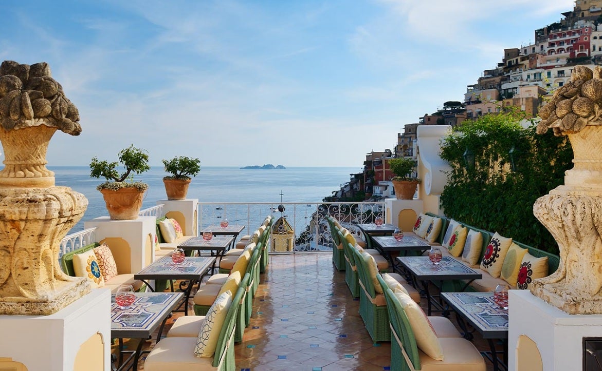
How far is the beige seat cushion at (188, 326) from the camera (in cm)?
360.9
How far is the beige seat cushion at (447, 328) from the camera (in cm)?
355.9
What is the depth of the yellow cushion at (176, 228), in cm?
808.6
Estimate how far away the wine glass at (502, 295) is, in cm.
348.0
